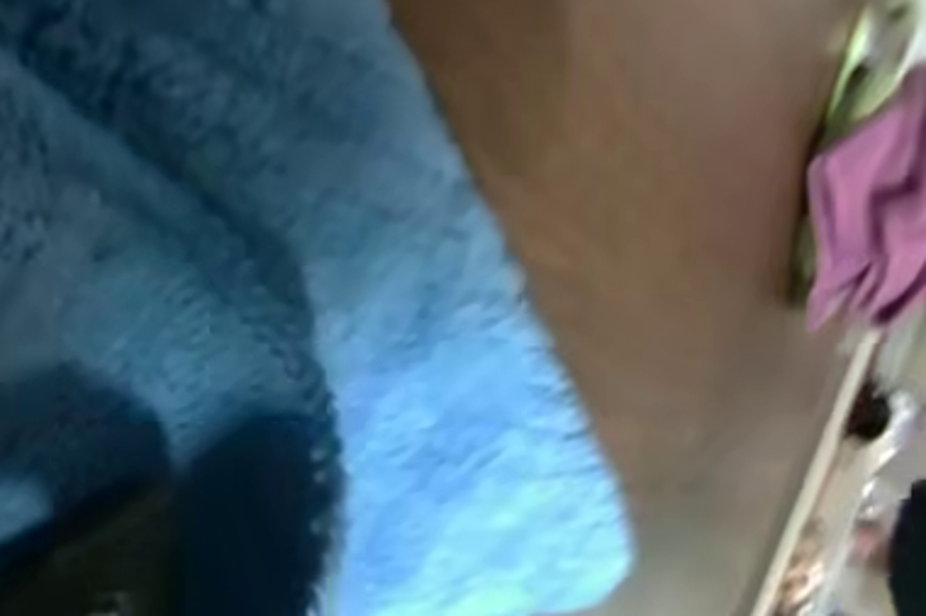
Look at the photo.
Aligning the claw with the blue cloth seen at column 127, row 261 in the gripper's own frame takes 0.042 m to the left and 0.033 m up.
